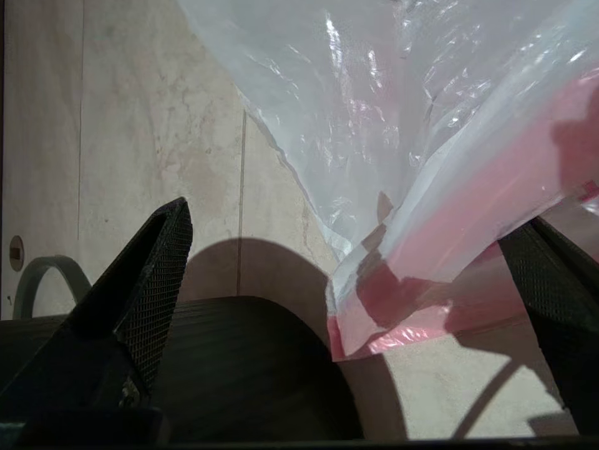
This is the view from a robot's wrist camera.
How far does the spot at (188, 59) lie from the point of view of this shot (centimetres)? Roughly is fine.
38 centimetres
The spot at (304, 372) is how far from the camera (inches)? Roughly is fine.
10 inches
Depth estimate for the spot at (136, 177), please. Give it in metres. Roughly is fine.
0.44 metres
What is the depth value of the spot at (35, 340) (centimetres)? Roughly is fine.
18 centimetres
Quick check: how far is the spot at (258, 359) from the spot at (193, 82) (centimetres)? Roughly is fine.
27 centimetres
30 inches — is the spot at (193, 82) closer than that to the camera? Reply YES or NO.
YES
